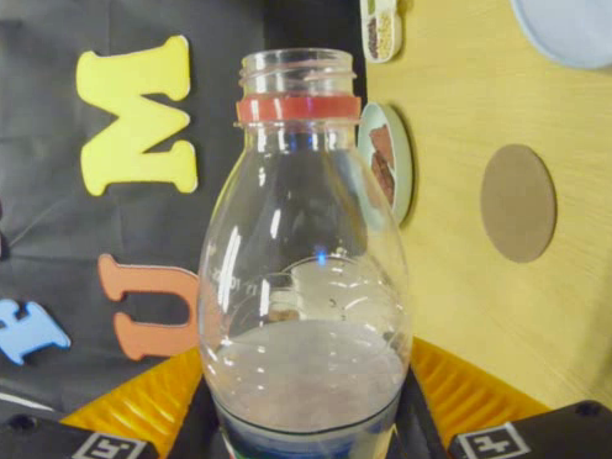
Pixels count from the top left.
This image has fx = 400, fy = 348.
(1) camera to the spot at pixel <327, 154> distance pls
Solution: 9.2 centimeters or so.
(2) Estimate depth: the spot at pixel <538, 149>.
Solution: 23.1 centimeters or so.
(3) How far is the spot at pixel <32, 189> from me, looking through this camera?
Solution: Depth: 81.7 centimeters.
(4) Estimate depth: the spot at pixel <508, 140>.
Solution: It's about 26.8 centimeters away.
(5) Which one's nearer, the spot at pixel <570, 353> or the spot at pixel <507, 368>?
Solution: The closer one is the spot at pixel <570, 353>.
